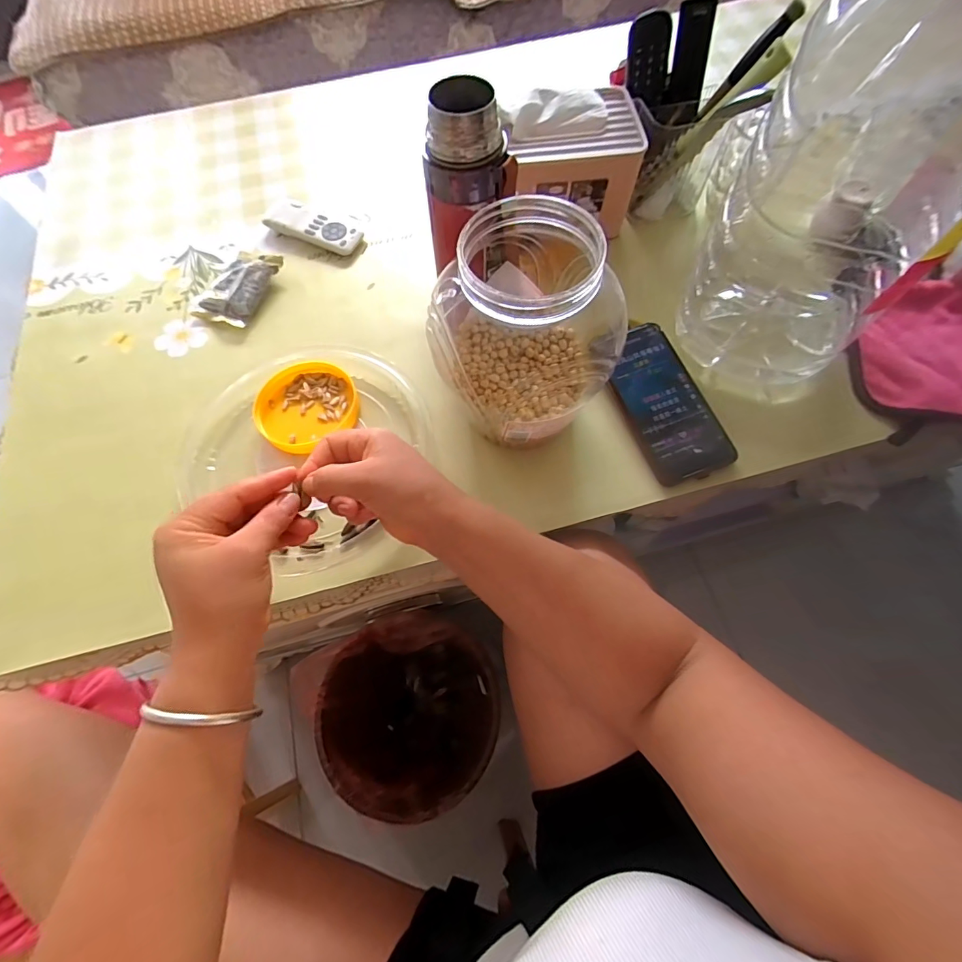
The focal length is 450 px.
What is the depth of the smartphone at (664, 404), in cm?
43.2
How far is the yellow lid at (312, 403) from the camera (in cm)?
44.9
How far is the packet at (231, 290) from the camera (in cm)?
51.9
